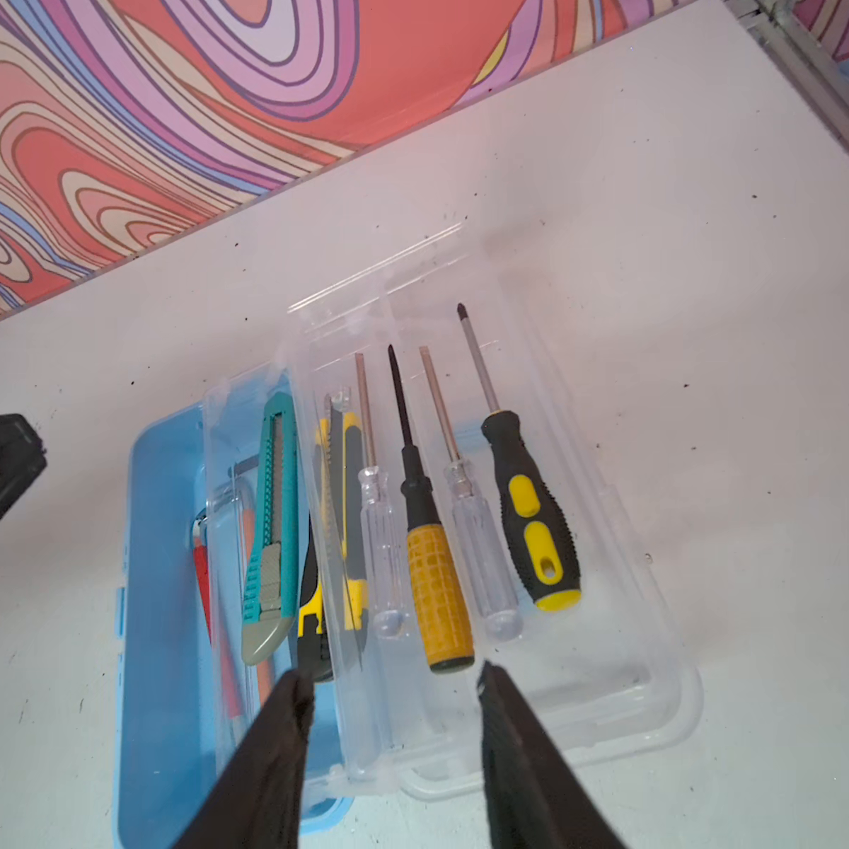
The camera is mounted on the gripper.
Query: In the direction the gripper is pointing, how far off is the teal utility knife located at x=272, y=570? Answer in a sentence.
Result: The along-axis distance from the fingertips to the teal utility knife located at x=272, y=570 works out to 5.9 inches.
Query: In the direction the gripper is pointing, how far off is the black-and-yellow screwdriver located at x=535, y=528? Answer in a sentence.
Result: The along-axis distance from the fingertips to the black-and-yellow screwdriver located at x=535, y=528 works out to 3.5 inches.
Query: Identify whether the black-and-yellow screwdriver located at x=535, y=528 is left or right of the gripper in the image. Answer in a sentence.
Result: To reach the black-and-yellow screwdriver located at x=535, y=528, the hand has to go right.
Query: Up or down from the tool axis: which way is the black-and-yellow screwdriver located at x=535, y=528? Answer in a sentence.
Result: For pointing at the black-and-yellow screwdriver located at x=535, y=528, the required vertical shift in gripper coordinates is down.
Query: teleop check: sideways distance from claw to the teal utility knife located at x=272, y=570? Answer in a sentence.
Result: Relative to the jaws, the side-to-side position of the teal utility knife located at x=272, y=570 is 2.4 inches to the left.
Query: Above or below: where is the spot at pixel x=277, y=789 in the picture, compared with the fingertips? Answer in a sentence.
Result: In the picture, the spot at pixel x=277, y=789 is below the fingertips.
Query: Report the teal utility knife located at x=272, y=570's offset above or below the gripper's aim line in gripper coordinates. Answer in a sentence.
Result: The TCP, moving up or down in the gripper's frame to center on the teal utility knife located at x=272, y=570, needs to go 4.2 inches down.
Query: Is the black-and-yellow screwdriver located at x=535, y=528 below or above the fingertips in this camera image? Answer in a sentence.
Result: In the camera image, the black-and-yellow screwdriver located at x=535, y=528 is above the fingertips.
